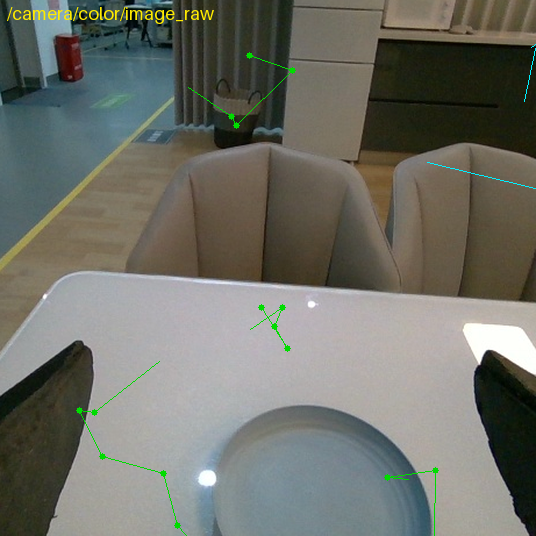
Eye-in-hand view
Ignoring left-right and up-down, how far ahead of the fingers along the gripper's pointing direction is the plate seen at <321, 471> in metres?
0.218
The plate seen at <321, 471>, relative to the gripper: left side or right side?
right
